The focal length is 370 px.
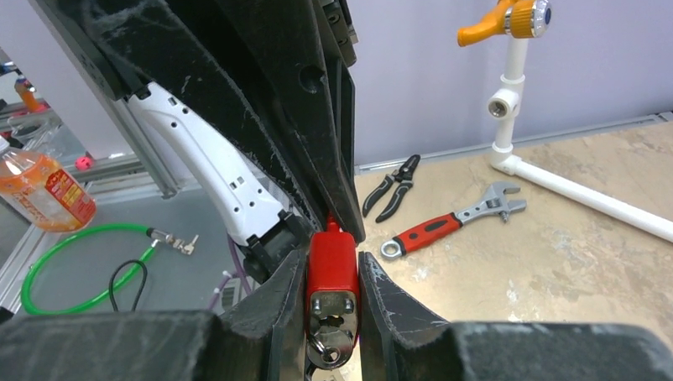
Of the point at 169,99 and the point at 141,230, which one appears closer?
the point at 169,99

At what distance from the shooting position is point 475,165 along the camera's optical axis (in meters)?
0.66

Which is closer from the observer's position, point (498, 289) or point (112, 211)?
point (498, 289)

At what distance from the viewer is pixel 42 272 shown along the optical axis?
0.64 m

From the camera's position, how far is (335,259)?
5.04 inches

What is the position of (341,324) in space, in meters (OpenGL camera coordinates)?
(0.002, -0.044, -0.118)

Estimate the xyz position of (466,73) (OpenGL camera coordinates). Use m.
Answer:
(0.233, 0.208, -0.651)

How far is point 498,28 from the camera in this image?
392 millimetres

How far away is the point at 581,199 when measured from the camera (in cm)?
55.1

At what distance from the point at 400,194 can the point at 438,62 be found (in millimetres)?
238

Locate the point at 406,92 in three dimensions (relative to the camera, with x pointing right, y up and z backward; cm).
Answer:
(12.8, 17.8, -66.9)

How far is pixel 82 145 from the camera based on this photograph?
1014 millimetres

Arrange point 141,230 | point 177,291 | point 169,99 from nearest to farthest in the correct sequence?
point 169,99 < point 177,291 < point 141,230

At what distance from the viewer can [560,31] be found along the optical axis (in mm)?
605

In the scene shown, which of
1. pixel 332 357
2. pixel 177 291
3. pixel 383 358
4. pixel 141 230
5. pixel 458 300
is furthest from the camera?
pixel 141 230

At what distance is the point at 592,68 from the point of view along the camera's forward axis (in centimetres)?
65.5

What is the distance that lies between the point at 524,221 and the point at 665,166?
10.51 inches

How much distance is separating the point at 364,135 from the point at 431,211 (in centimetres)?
21.6

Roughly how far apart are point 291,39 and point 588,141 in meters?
0.73

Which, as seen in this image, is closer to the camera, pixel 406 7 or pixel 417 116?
pixel 406 7

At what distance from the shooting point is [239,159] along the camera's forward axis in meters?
0.40

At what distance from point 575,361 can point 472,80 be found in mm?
702

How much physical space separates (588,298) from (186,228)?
635mm
